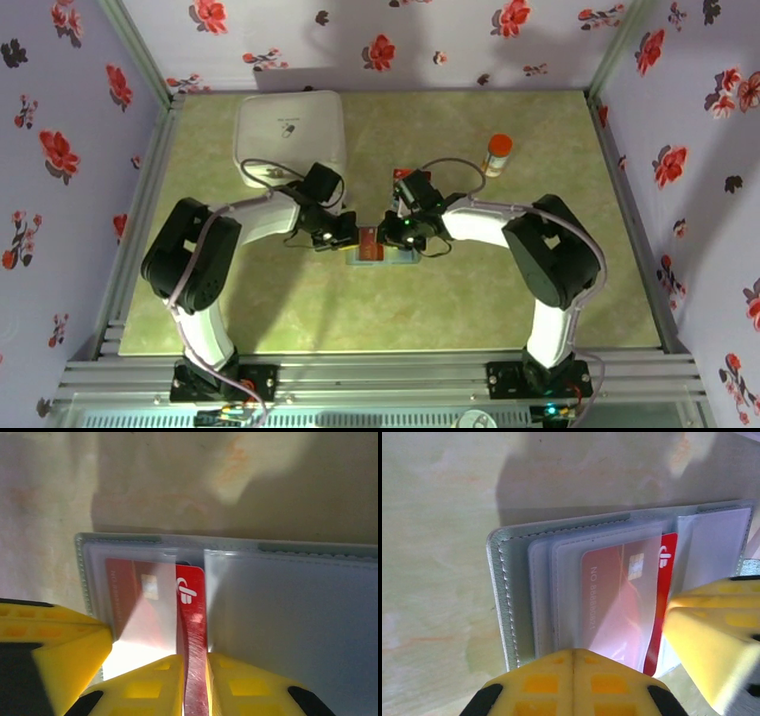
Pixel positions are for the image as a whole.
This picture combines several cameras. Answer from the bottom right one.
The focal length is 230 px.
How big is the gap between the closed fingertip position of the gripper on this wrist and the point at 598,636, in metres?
0.012

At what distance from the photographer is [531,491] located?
0.245 ft

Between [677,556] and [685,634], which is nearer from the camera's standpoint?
[685,634]

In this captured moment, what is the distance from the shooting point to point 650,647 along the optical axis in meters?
0.126

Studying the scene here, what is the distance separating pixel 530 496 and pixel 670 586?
8.7 cm

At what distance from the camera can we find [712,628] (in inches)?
3.44

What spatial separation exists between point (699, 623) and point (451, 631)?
93 mm

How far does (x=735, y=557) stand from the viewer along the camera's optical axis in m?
0.157

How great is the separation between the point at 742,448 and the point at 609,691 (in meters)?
0.142

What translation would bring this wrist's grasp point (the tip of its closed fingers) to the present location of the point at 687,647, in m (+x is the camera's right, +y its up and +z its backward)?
(0.049, -0.002, -0.004)

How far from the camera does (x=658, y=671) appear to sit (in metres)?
0.140

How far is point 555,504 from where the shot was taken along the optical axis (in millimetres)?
80

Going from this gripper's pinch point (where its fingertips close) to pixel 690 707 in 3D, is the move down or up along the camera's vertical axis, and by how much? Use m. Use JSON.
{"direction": "down", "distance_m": 0.088}

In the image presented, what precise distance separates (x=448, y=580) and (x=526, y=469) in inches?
1.65

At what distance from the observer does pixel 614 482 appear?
3.52 inches

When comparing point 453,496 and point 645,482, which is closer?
point 453,496

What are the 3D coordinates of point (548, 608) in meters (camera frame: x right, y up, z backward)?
(-0.008, -0.013, -0.087)

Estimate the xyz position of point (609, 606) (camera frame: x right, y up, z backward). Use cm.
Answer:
(1.6, -1.4, -9.9)

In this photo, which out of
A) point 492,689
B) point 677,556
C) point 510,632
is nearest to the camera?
point 492,689

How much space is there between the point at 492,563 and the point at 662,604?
3.50 inches

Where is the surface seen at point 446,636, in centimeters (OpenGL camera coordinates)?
(-4.1, -2.1, -7.5)

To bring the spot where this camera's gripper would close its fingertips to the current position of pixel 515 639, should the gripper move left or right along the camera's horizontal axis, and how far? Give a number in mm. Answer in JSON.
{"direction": "left", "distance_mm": 22}

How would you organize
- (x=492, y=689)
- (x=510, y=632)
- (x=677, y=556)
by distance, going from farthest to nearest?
1. (x=677, y=556)
2. (x=510, y=632)
3. (x=492, y=689)

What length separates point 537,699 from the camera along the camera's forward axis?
59 mm

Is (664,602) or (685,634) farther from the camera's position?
(664,602)

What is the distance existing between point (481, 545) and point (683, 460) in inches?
3.76

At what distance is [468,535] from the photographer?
0.227 feet
